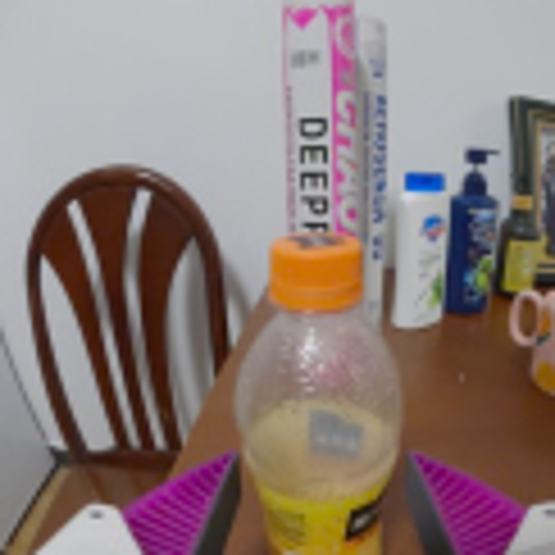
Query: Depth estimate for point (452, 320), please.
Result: 0.528m
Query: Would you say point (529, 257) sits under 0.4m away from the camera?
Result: Nope
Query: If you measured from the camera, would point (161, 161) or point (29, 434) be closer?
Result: Point (161, 161)
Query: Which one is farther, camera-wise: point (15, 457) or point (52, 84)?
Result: Point (15, 457)
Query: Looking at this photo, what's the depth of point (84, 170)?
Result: 0.790m
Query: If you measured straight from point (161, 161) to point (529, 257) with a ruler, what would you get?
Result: 0.706m
